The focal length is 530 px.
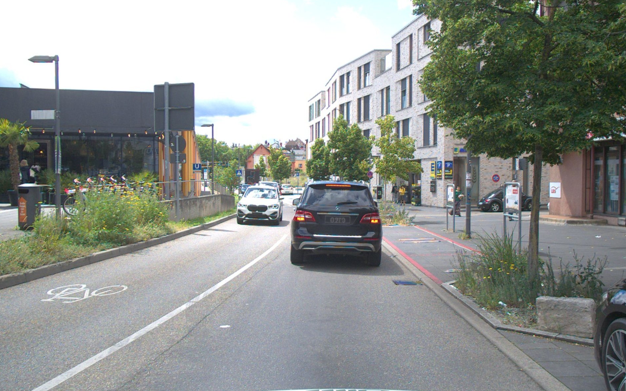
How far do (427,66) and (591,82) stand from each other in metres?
2.56

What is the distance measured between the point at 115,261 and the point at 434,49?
7507 millimetres

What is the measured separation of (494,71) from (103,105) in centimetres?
1836

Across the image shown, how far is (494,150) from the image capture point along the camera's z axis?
7184 millimetres

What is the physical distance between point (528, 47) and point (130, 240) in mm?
9632

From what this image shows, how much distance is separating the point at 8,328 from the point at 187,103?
52.7ft

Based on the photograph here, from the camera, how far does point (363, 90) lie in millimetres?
56461

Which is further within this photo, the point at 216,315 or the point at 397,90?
the point at 397,90

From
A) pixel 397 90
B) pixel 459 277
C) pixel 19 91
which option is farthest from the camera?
pixel 397 90

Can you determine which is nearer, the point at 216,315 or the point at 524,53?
the point at 216,315

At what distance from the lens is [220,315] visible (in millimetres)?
6833

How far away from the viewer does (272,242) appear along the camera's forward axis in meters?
15.7

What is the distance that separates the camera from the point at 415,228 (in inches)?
808

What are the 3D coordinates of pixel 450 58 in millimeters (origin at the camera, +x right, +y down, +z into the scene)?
(1861, -1765, 7192)

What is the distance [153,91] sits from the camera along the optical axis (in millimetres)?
21512

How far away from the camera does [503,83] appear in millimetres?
6948

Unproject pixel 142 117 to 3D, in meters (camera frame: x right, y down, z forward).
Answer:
(-7.08, -3.09, 22.26)

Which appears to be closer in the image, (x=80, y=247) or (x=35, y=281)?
(x=35, y=281)

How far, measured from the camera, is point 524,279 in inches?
277

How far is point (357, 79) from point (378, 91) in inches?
230

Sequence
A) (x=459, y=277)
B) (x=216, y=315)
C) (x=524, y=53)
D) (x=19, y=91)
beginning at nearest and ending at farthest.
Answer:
(x=216, y=315)
(x=524, y=53)
(x=459, y=277)
(x=19, y=91)

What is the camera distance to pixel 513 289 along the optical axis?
22.8ft

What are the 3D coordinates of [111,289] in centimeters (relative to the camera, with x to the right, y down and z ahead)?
(-310, 138, 829)
